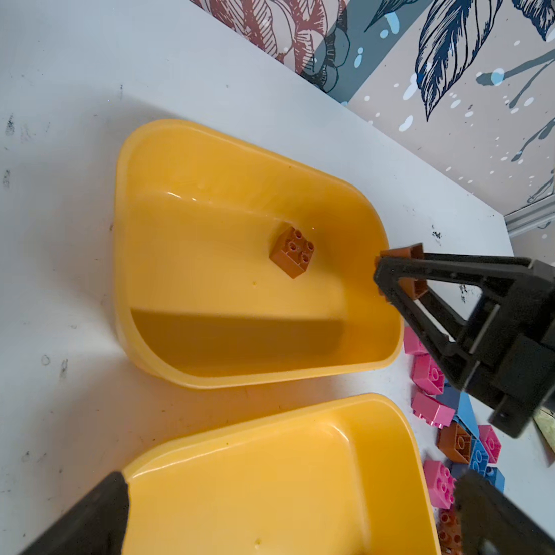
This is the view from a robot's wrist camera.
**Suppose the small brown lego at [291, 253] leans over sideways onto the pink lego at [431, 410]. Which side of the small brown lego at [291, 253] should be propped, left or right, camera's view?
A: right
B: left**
A

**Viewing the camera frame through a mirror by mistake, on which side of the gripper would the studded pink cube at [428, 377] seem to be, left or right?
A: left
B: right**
A

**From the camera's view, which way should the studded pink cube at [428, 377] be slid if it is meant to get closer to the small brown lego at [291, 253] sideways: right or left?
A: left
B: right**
A

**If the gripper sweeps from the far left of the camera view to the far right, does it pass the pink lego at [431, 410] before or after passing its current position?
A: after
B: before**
A

